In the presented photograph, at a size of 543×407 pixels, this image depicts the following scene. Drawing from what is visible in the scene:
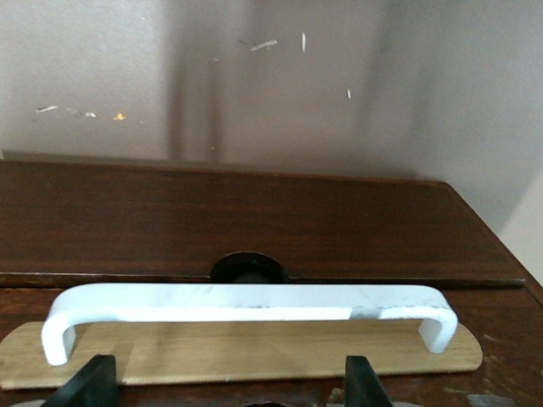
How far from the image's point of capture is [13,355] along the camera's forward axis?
0.467ft

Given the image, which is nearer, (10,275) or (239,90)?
(10,275)

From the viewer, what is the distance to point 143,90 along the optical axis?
246 mm

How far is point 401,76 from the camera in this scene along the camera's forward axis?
26.6 centimetres

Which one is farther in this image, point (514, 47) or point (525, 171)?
point (525, 171)

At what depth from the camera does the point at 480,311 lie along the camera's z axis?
0.672 feet

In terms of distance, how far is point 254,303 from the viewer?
143 mm

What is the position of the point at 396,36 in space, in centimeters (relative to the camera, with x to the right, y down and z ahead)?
(7.7, -10.4, 25.0)

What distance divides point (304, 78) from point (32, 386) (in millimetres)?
219

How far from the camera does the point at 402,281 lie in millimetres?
210

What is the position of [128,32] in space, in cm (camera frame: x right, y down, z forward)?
(-8.3, -9.8, 22.6)

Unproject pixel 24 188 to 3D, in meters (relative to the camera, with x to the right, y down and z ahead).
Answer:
(-0.147, -0.009, 0.227)

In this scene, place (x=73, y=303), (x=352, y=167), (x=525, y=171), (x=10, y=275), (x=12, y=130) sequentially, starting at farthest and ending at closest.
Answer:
(x=525, y=171) > (x=352, y=167) > (x=12, y=130) > (x=10, y=275) > (x=73, y=303)

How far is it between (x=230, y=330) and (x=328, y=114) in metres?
0.167

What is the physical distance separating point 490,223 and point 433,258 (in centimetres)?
16.6

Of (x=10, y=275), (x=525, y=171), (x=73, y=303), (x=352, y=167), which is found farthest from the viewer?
(x=525, y=171)

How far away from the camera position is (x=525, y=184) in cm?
33.6

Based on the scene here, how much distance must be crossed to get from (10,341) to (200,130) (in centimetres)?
16.7

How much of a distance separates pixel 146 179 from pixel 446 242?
0.193m

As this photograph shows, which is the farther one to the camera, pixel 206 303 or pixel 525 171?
pixel 525 171

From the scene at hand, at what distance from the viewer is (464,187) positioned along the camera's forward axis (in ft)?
1.083

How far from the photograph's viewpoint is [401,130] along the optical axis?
289 millimetres

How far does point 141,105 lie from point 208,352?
0.165 m
